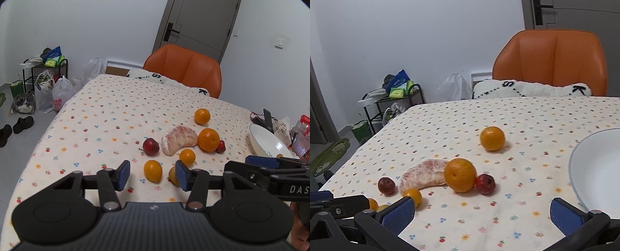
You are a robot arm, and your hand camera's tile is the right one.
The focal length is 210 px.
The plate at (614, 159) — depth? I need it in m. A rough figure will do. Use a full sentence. The distance between the lens and the plate at (614, 159) is 0.23 meters.
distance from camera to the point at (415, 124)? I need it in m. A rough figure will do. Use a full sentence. Relative to the camera, the point at (415, 124) sits at a depth of 0.50 meters.
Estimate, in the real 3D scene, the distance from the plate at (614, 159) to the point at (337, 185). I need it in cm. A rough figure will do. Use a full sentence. A straight line from the plate at (614, 159) to the point at (337, 185) would be 46 centimeters long.
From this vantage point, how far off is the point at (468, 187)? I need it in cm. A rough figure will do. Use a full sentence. Looking through the camera, the point at (468, 187) is about 25 centimeters away.
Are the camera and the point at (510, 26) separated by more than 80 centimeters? yes
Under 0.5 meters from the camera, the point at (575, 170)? yes
